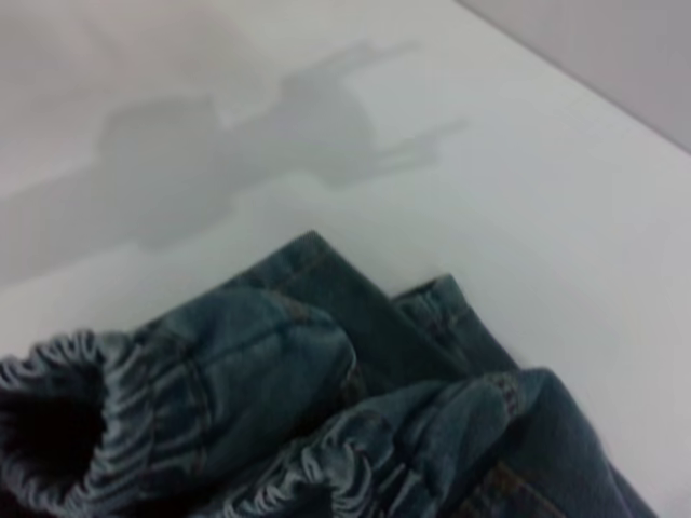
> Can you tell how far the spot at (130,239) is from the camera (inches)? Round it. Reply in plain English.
Looking through the camera, the spot at (130,239) is about 13 inches away.
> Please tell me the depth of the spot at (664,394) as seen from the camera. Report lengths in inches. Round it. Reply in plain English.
The spot at (664,394) has a depth from the camera of 11 inches.
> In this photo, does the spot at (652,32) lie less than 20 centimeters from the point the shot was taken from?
no
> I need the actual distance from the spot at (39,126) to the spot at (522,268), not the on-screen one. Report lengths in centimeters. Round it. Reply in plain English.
A straight line from the spot at (39,126) to the spot at (522,268) would be 27 centimeters long.
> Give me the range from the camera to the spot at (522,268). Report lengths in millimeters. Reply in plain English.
Looking through the camera, the spot at (522,268) is about 313 millimeters away.
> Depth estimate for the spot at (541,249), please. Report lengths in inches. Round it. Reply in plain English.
The range from the camera to the spot at (541,249) is 13 inches.
